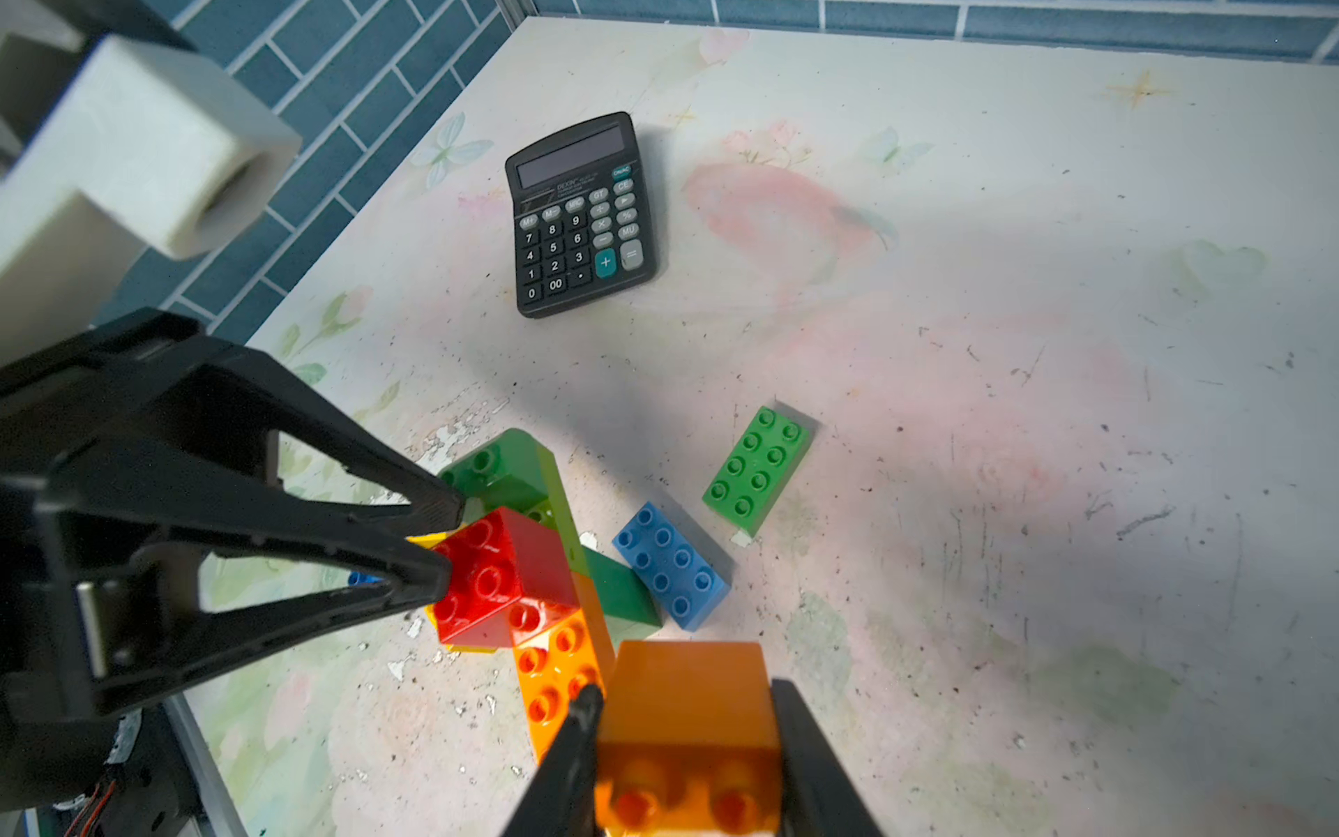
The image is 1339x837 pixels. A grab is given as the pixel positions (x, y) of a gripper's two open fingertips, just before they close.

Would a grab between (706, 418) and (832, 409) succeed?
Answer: No

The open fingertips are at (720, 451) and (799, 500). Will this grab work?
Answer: Yes

